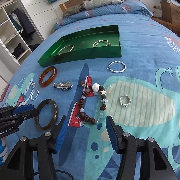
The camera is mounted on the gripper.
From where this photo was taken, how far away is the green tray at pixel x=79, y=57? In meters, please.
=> approx. 0.237 m
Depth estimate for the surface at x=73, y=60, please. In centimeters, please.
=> approx. 25.0 cm
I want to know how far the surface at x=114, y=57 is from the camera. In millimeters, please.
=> approx. 206 mm
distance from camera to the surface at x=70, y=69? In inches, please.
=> approx. 9.1 in
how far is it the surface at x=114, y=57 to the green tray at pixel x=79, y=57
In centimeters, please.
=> approx. 9.8 cm
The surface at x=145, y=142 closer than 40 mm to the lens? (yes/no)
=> no
